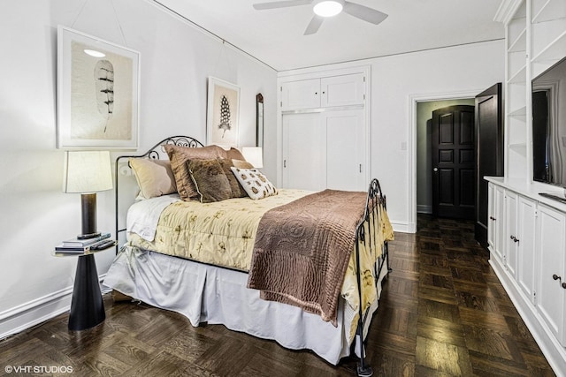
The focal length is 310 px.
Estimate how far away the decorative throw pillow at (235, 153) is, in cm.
371.0
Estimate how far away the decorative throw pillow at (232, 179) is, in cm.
291.0
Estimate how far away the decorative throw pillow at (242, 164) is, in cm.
341.7
